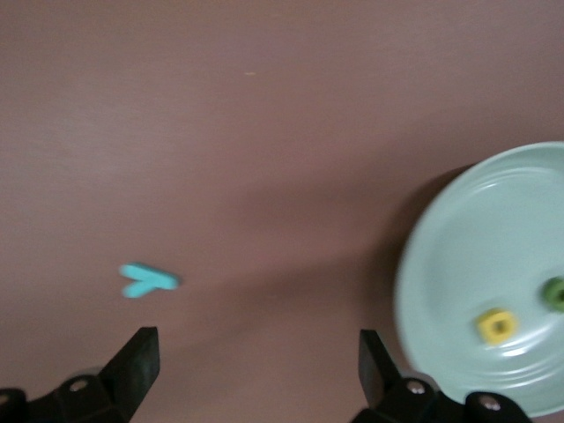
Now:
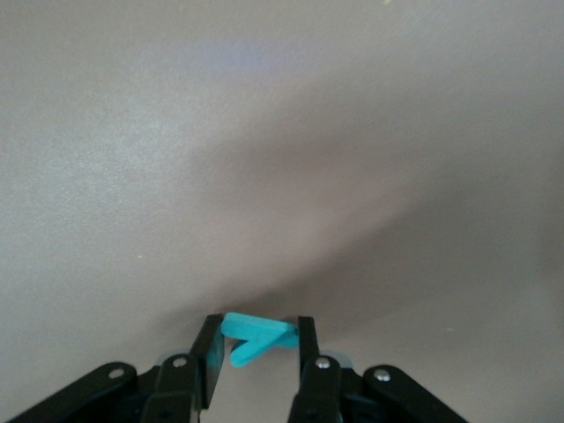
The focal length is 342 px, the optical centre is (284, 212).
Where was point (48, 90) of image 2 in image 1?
[17, 86]
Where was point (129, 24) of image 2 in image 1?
[81, 54]
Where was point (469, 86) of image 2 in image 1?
[302, 133]
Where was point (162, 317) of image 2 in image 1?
[71, 256]
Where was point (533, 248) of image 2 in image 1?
[338, 248]
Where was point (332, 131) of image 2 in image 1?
[207, 147]
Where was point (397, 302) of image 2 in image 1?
[240, 272]
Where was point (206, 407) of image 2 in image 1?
on the gripper
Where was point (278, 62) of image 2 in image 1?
[177, 96]
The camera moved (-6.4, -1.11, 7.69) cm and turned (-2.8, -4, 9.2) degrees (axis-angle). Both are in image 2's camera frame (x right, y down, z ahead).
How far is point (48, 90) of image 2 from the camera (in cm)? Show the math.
Match in image 1: (17, 86)
Lens distortion: small
Without the rotation = (17, 86) rotated by (2.8, 4, -9.2) degrees = (33, 115)
Parallax in y = 115 - 90 = 25 px
Pixels from centre = 115 - 212 = -97 px
Depth = (focal length * move down - pixels from centre * move ahead) / parallax = (342 * (-1.11) - (-97) * 7.69) / 25 = (-379.62 - (-745.93)) / 25 = 366.31 / 25 = 14.7 cm
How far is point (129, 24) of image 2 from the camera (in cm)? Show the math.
Match in image 1: (81, 54)
Lens distortion: small
Without the rotation = (81, 54) rotated by (2.8, 4, -9.2) degrees = (85, 73)
Parallax in y = 73 - 24 = 49 px
Pixels from centre = 73 - 212 = -139 px
Depth = (focal length * move down - pixels from centre * move ahead) / parallax = (342 * (-1.11) - (-139) * 7.69) / 49 = (-379.62 - (-1068.91)) / 49 = 689.29 / 49 = 14.1 cm
